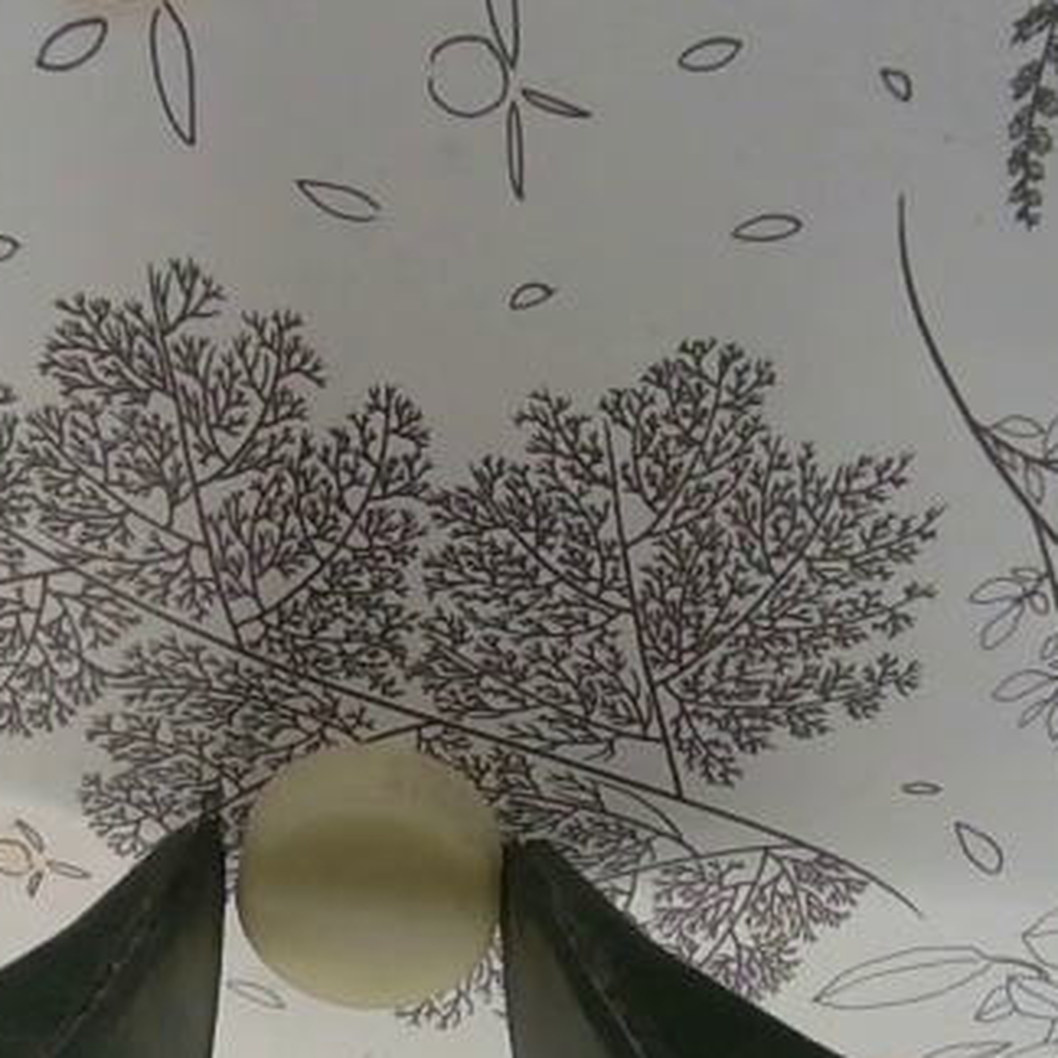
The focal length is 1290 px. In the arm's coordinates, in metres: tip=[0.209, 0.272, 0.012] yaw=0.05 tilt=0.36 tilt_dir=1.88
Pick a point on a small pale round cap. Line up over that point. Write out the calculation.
Small pale round cap: at (370, 873)
Where the gripper would land: (360, 862)
Gap right in the image ≈ 0.002 m
Gap up in the image ≈ 0.006 m
Image right, in the arm's axes = (cos(yaw), sin(yaw)) = (cos(0.05), sin(0.05)) = (0.999, 0.050)
Image up, in the arm's axes = (-sin(yaw), cos(yaw)) = (-0.050, 0.999)
Move = gap right * image right + gap up * image up = 0.002 * (0.999, 0.050) + 0.006 * (-0.050, 0.999) = (0.002, 0.006) m
New position = tip + move = (0.209, 0.272) + (0.002, 0.006) = (0.211, 0.278) m
Distance to move = sqrt(0.002^2 + 0.006^2) = 0.006 m
Lined up before the move (within 0.02 m)? 0.006 < 0.02, so yes
